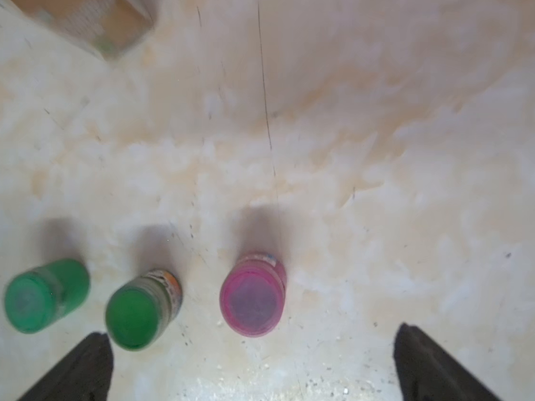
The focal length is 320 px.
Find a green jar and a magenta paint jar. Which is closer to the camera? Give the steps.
Green jar: pixel (48, 291), depth ≈ 18.3 cm
Magenta paint jar: pixel (251, 299), depth ≈ 16.1 cm
Depths: 16.1 < 18.3
Answer: magenta paint jar
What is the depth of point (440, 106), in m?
0.179
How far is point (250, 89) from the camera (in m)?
0.199
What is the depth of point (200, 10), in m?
0.206
